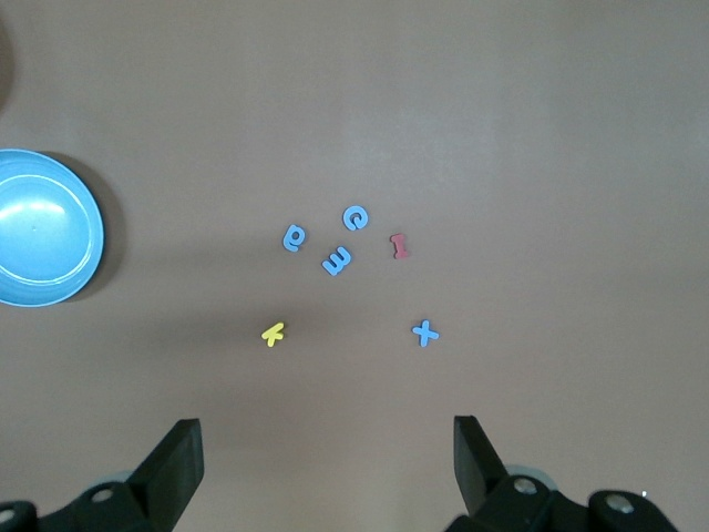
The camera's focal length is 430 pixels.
> From where this photo was taken, how far away is the surface at (258, 369)? Use cm. Round it. Spell it out.
Sixty centimetres
> Does the gap between the lens and the surface at (358, 32) exceed 70 centimetres?
No
> Which lies at the greater depth: the surface at (557, 474) or the surface at (300, 71)?
The surface at (557, 474)
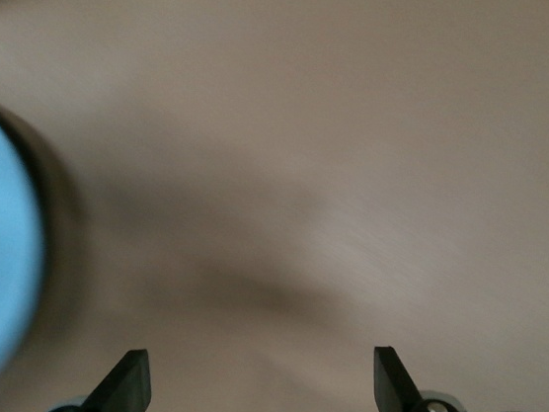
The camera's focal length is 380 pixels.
> From where this photo was taken, how far away is the surface at (269, 273)? Use cm. Round it. Spell it out.
Twenty-two centimetres
> Does the gap between the lens and the surface at (525, 1) exceed 16 centimetres?
Yes
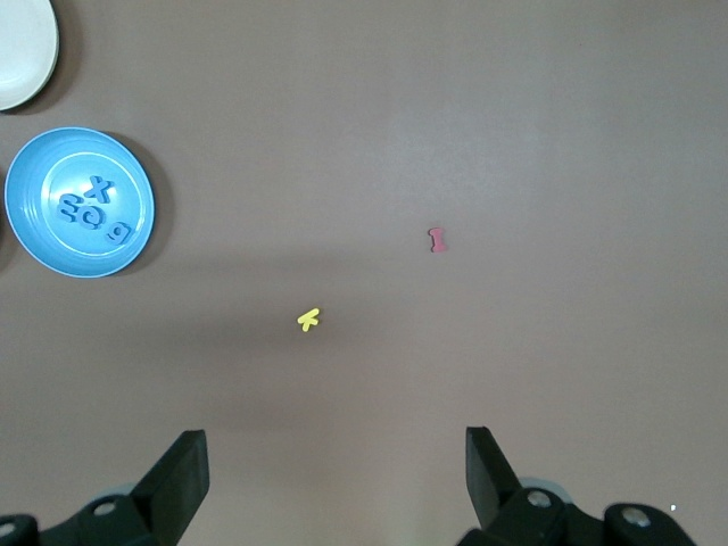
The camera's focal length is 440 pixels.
> From where this photo was taken, how far away is the surface at (629, 270)? Use cm. Round it. Spell it out.
Sixty centimetres
> Does the gap between the lens and the surface at (407, 80) exceed 110 centimetres?
No
